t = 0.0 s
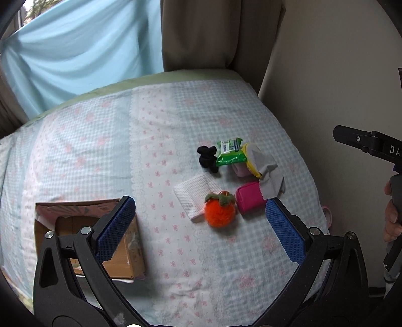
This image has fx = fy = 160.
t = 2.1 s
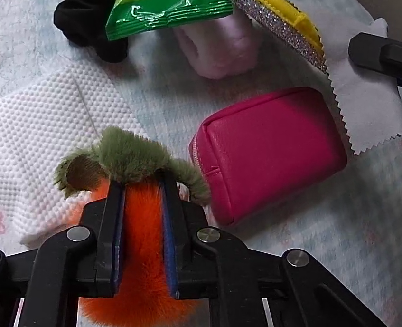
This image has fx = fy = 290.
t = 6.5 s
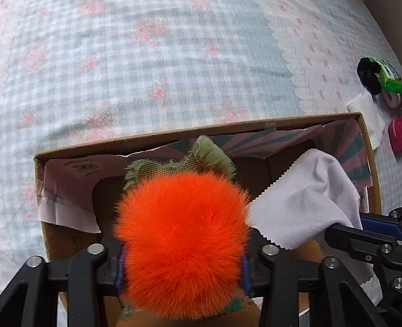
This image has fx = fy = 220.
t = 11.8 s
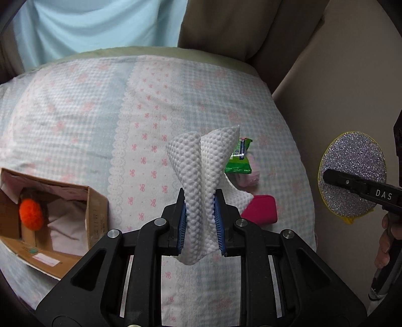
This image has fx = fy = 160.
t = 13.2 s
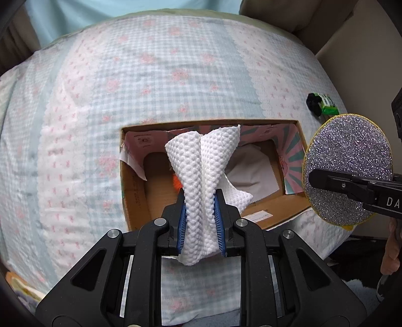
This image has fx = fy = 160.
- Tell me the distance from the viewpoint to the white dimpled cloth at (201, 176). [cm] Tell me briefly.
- Depth: 11.3cm.
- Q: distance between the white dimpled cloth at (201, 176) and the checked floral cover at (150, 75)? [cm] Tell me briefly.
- Best guess: 33.0cm.
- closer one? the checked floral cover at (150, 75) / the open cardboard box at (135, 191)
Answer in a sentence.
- Pretty sure it's the open cardboard box.
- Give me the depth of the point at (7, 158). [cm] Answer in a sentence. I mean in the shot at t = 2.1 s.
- Its depth is about 14.9cm.
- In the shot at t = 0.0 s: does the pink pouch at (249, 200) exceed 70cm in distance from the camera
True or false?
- false
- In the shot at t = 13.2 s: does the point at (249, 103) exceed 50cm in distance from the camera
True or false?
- false
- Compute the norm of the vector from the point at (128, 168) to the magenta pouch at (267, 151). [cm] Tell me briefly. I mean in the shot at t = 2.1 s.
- Around 9.5cm.
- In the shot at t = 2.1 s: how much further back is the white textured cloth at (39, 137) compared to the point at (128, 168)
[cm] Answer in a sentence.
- The white textured cloth at (39, 137) sits 5.7cm further back.
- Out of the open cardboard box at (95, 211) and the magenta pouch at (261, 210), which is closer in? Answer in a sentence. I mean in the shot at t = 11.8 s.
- It's the open cardboard box.
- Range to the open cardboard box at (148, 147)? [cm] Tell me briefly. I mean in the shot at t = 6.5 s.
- 14.7cm, roughly.
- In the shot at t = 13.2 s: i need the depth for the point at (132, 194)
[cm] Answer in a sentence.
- The point at (132, 194) sits about 19.6cm away.
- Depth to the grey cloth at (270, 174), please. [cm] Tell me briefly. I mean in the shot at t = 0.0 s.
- Looks like 40.6cm.
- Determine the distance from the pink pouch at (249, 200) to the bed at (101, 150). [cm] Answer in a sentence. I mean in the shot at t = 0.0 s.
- That's roughly 47.8cm.
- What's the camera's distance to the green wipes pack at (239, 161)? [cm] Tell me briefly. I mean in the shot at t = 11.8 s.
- 30.7cm from the camera.
